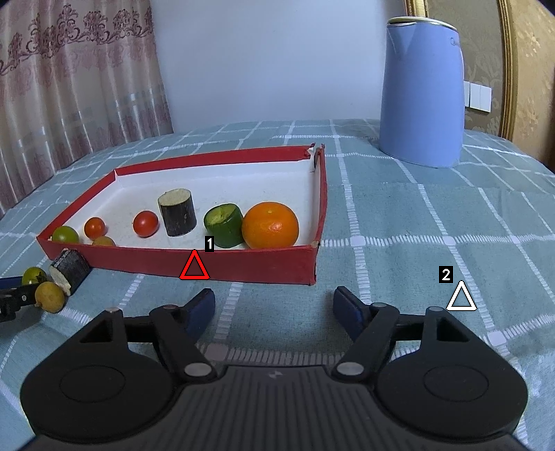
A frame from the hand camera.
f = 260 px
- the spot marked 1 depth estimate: 177 mm.
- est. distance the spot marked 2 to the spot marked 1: 193 mm.
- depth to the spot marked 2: 143 mm.
